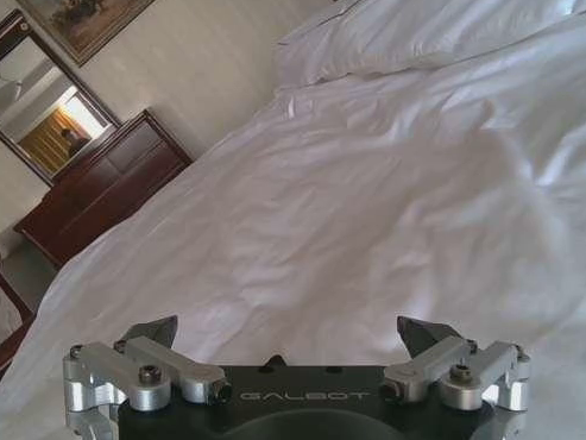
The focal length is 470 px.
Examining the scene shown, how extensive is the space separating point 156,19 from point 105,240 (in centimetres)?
226.6

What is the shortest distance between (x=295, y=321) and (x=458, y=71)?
0.394 meters

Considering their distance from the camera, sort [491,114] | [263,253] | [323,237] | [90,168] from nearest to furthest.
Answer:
[491,114], [323,237], [263,253], [90,168]

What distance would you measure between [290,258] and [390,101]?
1.038 feet

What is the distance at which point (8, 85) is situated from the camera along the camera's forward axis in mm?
3009

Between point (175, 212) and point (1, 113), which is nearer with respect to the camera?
point (175, 212)

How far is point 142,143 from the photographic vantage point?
292.9cm

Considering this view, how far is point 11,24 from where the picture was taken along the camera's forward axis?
2923mm

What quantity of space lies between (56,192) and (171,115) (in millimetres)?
976

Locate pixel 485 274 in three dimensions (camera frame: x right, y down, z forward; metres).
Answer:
(0.129, 0.036, 0.321)

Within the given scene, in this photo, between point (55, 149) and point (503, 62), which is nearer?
point (503, 62)

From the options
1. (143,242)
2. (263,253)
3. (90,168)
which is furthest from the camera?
(90,168)

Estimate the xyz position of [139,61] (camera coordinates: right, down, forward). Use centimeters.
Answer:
(-107.9, -111.7, 321.1)

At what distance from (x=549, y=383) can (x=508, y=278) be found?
0.246 ft

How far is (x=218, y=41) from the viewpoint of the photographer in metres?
3.305

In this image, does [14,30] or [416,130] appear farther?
[14,30]

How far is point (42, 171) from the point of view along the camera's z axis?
3.183m

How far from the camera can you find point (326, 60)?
107.2 centimetres

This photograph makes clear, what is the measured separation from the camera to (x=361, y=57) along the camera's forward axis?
88.4 cm

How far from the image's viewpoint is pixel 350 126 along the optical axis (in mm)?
791

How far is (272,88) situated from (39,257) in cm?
206.6

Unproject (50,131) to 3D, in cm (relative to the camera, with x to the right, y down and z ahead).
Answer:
(-169.3, -61.9, 314.7)

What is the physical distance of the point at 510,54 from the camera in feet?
1.801
